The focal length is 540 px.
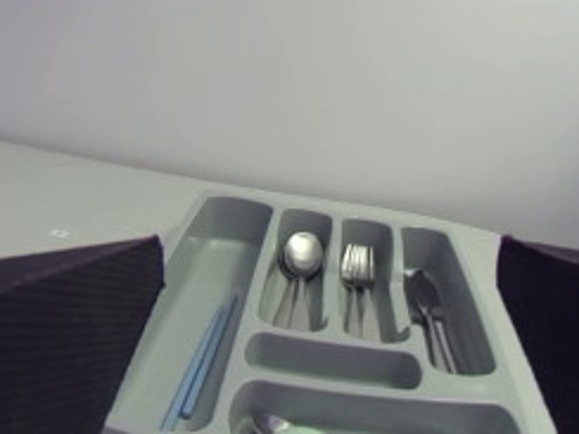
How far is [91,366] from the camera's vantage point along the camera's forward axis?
0.08m

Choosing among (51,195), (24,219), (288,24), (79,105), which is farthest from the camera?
(79,105)

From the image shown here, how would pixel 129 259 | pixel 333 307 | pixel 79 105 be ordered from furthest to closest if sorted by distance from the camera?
1. pixel 79 105
2. pixel 333 307
3. pixel 129 259

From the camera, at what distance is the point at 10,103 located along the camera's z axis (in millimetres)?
794

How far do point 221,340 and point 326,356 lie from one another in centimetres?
9.6

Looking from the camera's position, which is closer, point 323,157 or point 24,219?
point 24,219

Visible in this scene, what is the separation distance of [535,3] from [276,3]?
395 millimetres

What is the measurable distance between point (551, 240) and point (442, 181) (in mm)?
238

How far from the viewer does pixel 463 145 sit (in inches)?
31.42

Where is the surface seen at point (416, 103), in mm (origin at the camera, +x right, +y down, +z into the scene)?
(189, -167, 775)

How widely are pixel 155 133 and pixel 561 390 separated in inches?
30.88

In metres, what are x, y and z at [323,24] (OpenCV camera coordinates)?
(0.048, -0.273, 0.735)

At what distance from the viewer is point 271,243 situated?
509 mm

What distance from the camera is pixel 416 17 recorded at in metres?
0.73

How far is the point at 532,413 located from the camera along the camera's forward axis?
0.39 m

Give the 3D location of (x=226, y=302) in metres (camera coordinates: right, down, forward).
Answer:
(-0.059, 0.081, 0.502)

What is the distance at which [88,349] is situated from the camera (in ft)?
0.25

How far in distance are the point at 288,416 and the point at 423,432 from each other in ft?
0.30

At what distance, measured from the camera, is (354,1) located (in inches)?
28.37

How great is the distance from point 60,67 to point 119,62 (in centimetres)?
10.3

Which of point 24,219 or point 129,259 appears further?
point 24,219

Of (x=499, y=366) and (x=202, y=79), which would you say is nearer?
(x=499, y=366)

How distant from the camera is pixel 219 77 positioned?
76.9cm
